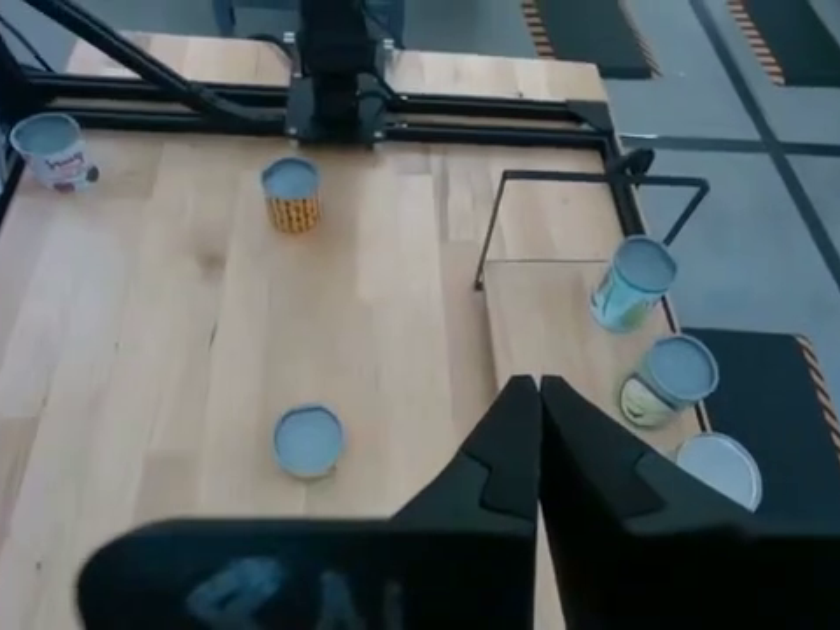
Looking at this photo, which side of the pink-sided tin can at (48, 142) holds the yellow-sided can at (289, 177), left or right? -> right
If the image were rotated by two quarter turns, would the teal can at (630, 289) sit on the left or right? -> left
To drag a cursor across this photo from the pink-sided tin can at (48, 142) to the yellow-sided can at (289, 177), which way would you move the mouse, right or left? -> right
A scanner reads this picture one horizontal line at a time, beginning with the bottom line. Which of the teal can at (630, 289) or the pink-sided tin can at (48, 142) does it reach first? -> the teal can
